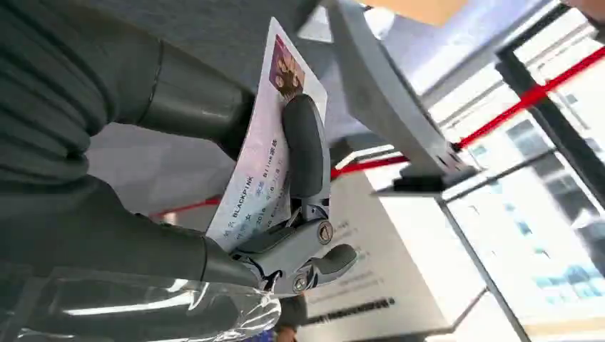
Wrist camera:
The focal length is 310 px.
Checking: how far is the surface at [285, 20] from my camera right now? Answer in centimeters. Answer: The surface at [285, 20] sits about 140 centimeters away.
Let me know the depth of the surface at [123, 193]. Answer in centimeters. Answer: Somewhere near 211 centimeters.
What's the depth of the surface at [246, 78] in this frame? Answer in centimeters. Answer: About 166 centimeters from the camera.
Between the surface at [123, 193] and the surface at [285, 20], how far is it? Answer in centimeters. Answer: Around 159 centimeters, point to point.
